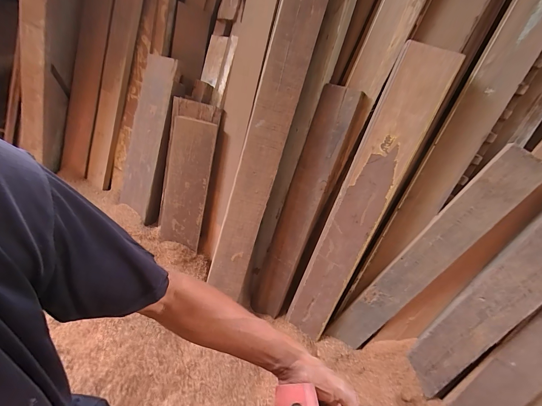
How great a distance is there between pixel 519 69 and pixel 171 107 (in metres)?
0.889

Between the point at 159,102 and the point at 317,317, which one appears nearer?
the point at 159,102

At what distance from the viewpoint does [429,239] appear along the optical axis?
72.2 centimetres

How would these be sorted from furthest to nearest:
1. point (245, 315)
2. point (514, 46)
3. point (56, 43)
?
1. point (56, 43)
2. point (514, 46)
3. point (245, 315)

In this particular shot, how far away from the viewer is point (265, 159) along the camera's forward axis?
0.727 m

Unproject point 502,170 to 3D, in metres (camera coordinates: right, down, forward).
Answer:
(0.564, -0.079, 0.624)

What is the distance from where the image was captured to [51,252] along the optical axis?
0.204m

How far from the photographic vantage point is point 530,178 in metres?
0.607

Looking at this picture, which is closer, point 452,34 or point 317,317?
point 452,34

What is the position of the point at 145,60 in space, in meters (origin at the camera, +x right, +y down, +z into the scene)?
(-0.371, -0.422, 0.757)

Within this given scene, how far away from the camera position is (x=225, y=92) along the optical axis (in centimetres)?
78.1

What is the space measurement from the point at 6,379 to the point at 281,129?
665 mm

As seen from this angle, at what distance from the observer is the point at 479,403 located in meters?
0.737

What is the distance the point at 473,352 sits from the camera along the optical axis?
0.727 metres

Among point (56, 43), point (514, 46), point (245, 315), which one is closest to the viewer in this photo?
point (245, 315)

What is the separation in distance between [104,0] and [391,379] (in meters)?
1.436

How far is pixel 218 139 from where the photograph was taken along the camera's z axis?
813 mm

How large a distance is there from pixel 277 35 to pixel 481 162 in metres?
0.612

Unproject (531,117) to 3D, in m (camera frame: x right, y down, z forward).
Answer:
(0.671, -0.221, 0.658)

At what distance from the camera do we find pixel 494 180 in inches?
24.98

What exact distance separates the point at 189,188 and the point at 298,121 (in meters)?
0.395

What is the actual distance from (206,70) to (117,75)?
300mm

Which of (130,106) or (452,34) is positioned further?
(130,106)
